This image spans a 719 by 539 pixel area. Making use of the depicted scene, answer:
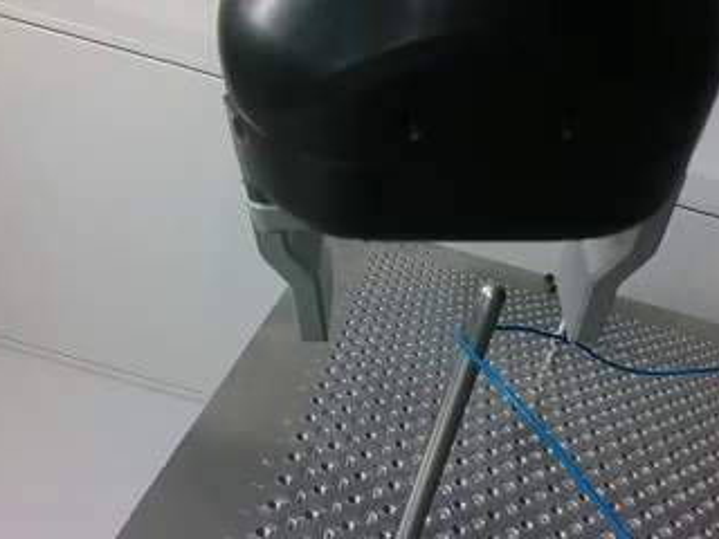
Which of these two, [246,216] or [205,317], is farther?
[205,317]

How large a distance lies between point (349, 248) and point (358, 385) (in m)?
0.248

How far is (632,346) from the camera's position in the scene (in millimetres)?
649

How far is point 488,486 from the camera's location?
1.349 feet

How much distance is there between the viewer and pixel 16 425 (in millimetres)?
1332

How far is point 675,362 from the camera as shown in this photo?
638 millimetres

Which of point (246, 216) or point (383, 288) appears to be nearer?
point (383, 288)

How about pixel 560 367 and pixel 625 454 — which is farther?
pixel 560 367

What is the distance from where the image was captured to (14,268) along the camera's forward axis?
1.440 metres

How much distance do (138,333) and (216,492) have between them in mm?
1166

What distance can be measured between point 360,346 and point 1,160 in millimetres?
1090

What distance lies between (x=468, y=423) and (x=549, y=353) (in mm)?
160

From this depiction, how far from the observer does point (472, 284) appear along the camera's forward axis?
0.696 meters

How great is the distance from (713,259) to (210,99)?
928 mm

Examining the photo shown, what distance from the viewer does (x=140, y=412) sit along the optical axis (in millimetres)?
1438

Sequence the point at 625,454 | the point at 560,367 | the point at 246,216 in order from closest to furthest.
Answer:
the point at 625,454, the point at 560,367, the point at 246,216

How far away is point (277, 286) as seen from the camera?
4.450ft

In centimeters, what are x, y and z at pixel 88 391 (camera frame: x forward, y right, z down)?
(146.0, -56.4, 25.7)

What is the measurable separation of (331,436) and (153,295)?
107.0cm

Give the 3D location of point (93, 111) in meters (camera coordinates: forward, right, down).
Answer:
(1.270, -0.476, -0.284)

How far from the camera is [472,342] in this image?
0.287 m

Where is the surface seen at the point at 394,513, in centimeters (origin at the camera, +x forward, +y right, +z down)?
(37.3, 1.9, 13.5)

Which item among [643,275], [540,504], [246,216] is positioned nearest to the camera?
[540,504]
